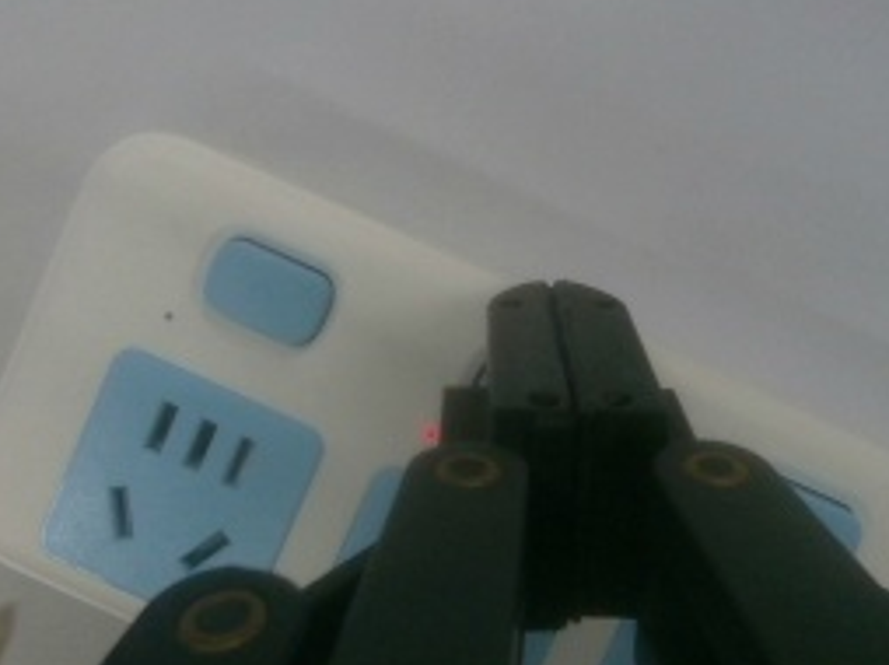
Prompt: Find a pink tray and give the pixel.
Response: No pink tray in view, so I can't say.

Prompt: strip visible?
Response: Yes

